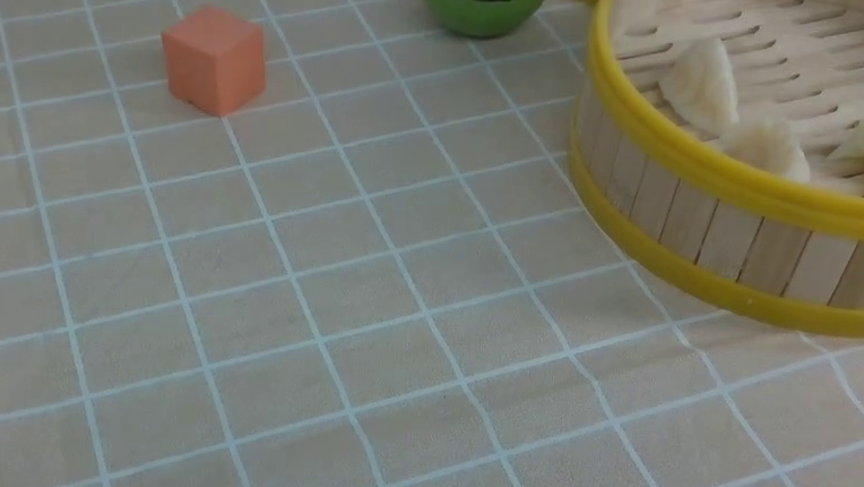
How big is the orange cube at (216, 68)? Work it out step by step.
Physical size: about 5.5 cm
Edges: (207, 4), (223, 114)
Size in pixels = sqrt((223 - 207)^2 + (114 - 4)^2) = 111 px
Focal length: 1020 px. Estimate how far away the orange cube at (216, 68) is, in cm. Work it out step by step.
Depth = focal length * physical size / size in pixels = 1020 * 5.5 / 111 = 50.5 cm
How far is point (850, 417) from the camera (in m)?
0.403
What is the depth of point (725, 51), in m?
0.469
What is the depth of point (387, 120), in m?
0.517
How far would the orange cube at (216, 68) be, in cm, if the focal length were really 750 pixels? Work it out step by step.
Depth = focal length * physical size / size in pixels = 750 * 5.5 / 111 = 37.2 cm
